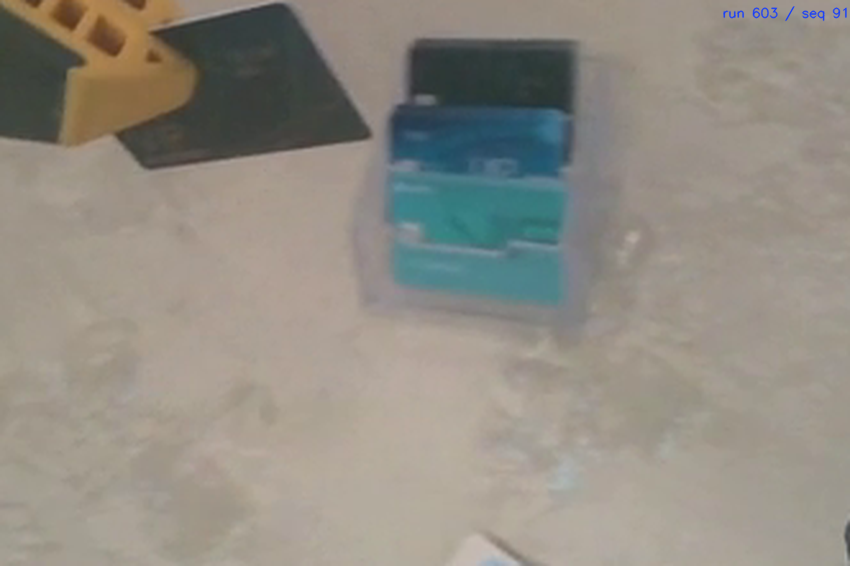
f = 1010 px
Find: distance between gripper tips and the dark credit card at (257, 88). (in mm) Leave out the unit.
196
